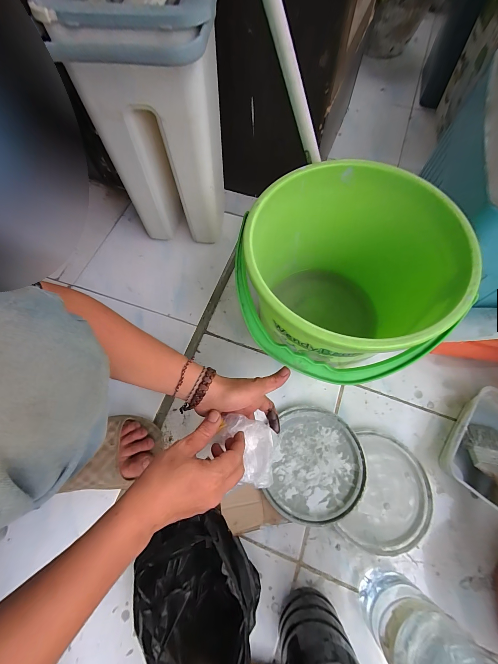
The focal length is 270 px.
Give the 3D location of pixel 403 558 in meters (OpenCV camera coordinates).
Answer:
(0.239, 0.350, 0.413)

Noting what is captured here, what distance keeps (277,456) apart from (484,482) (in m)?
0.330

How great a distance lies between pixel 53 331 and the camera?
0.146m

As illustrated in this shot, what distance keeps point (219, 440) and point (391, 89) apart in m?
1.355

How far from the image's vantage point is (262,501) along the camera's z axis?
1.427 feet

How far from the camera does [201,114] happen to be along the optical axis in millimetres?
395

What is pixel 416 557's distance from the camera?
16.24 inches

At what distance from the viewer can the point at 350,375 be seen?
38.1 cm

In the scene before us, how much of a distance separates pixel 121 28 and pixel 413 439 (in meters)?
0.720

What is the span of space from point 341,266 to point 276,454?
1.233ft

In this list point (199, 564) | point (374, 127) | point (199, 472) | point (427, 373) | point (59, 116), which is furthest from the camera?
point (374, 127)

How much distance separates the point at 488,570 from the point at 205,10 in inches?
33.67

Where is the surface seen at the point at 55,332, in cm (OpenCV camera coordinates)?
(-10.7, 0.0, 14.7)

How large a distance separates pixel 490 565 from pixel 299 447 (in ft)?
1.077

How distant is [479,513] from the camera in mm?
437

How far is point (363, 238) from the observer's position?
0.471 metres

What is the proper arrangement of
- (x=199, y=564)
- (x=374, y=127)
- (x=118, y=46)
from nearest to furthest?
(x=118, y=46)
(x=199, y=564)
(x=374, y=127)

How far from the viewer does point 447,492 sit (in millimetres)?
452

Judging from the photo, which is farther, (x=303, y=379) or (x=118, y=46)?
(x=303, y=379)

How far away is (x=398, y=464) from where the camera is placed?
45.9cm

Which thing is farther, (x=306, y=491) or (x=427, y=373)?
(x=427, y=373)

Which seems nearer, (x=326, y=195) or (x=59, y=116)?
(x=326, y=195)

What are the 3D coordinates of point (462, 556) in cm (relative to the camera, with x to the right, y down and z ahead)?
(33.4, 35.0, 41.7)
